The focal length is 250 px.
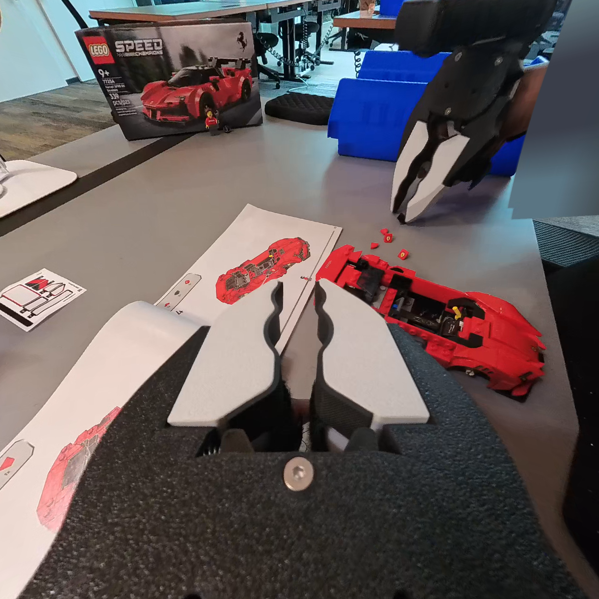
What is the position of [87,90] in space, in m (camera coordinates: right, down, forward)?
(-2.748, -2.700, 3.253)

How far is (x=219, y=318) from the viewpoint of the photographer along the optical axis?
0.324 ft

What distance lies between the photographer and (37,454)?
14.9cm

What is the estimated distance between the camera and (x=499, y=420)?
0.163 m

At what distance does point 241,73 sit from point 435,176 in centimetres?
41.7

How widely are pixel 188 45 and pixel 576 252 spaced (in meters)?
0.640

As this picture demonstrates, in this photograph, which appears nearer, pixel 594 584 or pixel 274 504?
pixel 274 504

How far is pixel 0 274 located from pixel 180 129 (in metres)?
0.383

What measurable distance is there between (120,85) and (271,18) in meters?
3.089

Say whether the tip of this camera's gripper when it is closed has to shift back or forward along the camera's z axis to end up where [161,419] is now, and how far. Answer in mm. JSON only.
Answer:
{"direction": "back", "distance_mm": 80}

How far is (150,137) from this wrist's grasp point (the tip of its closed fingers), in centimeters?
52.7

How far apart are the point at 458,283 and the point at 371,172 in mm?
235

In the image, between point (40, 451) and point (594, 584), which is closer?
point (594, 584)

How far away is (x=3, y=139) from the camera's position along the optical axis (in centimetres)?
227.0

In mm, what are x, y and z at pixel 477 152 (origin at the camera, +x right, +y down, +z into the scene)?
(157, -129, 221)

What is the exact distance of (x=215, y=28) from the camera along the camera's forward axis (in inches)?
15.84

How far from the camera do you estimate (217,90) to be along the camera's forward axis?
17.94 inches

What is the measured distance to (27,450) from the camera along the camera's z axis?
151mm

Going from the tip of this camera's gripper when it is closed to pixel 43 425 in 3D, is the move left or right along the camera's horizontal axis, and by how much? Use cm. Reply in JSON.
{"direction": "left", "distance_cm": 16.1}

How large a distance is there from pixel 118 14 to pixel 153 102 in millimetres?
2204

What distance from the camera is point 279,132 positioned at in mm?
494

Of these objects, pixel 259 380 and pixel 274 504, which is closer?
pixel 274 504

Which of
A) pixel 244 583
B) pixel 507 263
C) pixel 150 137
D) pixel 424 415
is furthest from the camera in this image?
pixel 150 137

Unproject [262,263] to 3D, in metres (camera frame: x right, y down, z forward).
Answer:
(-0.038, -0.037, 0.258)

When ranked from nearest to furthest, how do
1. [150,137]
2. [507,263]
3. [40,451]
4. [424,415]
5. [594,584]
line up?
[424,415] < [594,584] < [40,451] < [507,263] < [150,137]

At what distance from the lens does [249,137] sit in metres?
0.478

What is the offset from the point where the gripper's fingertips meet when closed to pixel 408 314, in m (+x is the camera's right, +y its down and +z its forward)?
(0.090, 0.021, 0.062)
